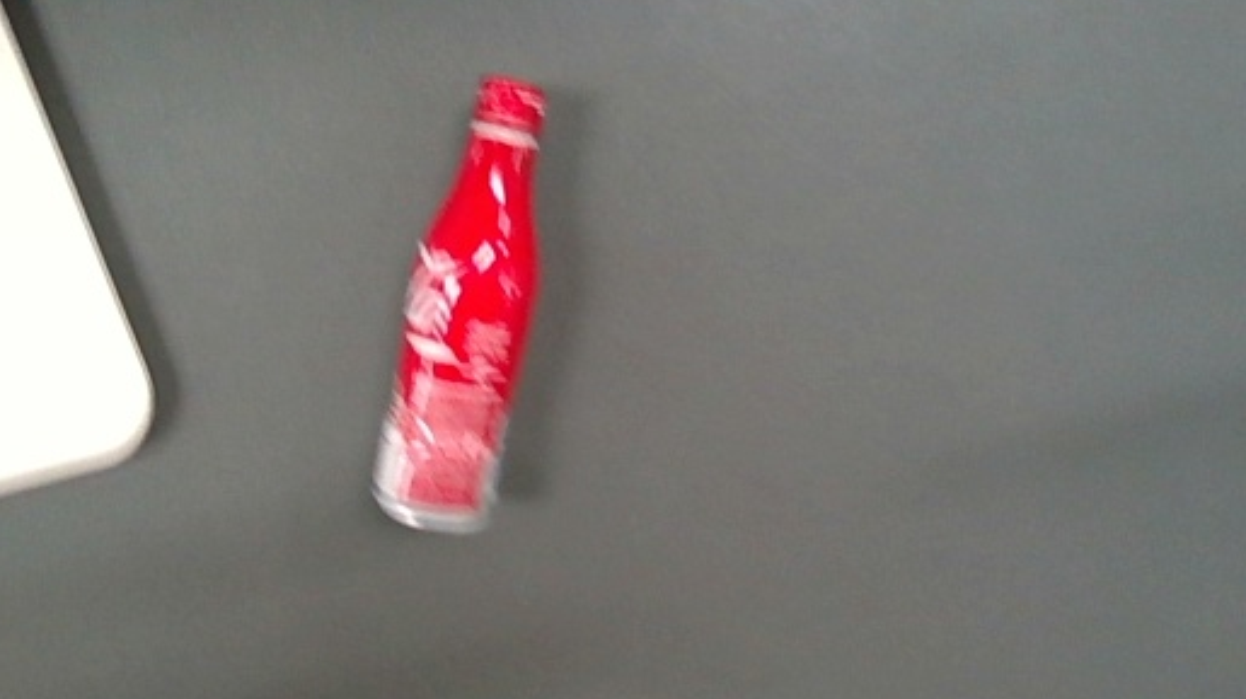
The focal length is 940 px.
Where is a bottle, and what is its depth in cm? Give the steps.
Location: (475, 274)
Edge pixels: (427, 527), (511, 78)
Apparent span = √((511 - 427)² + (527 - 78)²) = 457 px
Real span ≈ 19.2 cm
Depth = focal length × real span / apparent span = 940 × 19.2 / 457 = 39.5 cm
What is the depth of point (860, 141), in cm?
40.6
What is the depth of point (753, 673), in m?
0.471
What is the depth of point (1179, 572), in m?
0.463
